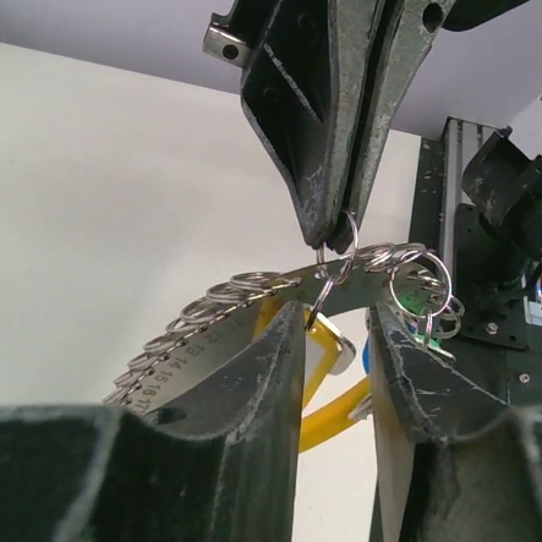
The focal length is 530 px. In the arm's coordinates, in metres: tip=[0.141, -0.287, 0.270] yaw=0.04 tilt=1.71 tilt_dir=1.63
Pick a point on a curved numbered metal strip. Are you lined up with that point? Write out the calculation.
Curved numbered metal strip: at (209, 324)
Spot straight below the gripper: (328, 353)
Gap right in the image ≈ -0.038 m
Gap up in the image ≈ 0.009 m
Image right, in the arm's axes = (cos(yaw), sin(yaw)) = (cos(0.04), sin(0.04)) = (0.999, 0.040)
Image up, in the arm's axes = (-sin(yaw), cos(yaw)) = (-0.040, 0.999)
Move = gap right * image right + gap up * image up = -0.038 * (0.999, 0.040) + 0.009 * (-0.040, 0.999) = (-0.038, 0.007) m
New position = tip + move = (0.141, -0.287) + (-0.038, 0.007) = (0.103, -0.280) m
Length of the move = sqrt((-0.038)^2 + 0.007^2) = 0.039 m
Lined up (within 0.02 m)? 0.039 >= 0.02, so no
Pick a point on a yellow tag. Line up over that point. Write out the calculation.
Yellow tag: at (323, 344)
Spot straight below the gripper: (328, 353)
Gap right in the image ≈ -0.002 m
Gap up in the image ≈ 0.002 m
Image right, in the arm's axes = (cos(yaw), sin(yaw)) = (cos(0.04), sin(0.04)) = (0.999, 0.040)
Image up, in the arm's axes = (-sin(yaw), cos(yaw)) = (-0.040, 0.999)
Move = gap right * image right + gap up * image up = -0.002 * (0.999, 0.040) + 0.002 * (-0.040, 0.999) = (-0.002, 0.002) m
New position = tip + move = (0.141, -0.287) + (-0.002, 0.002) = (0.139, -0.285) m
Length of the move = sqrt((-0.002)^2 + 0.002^2) = 0.003 m
Lined up already (within 0.02 m)? 0.003 < 0.02, so yes
